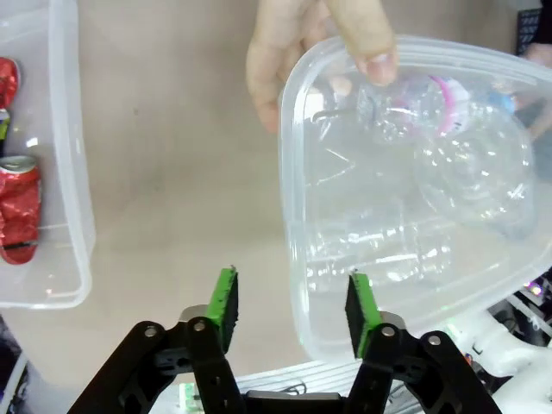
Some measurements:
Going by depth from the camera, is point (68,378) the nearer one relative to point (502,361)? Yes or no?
Yes
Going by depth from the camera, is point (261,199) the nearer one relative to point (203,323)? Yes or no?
No
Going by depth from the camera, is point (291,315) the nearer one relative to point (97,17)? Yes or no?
No
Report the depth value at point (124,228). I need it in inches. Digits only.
13.5
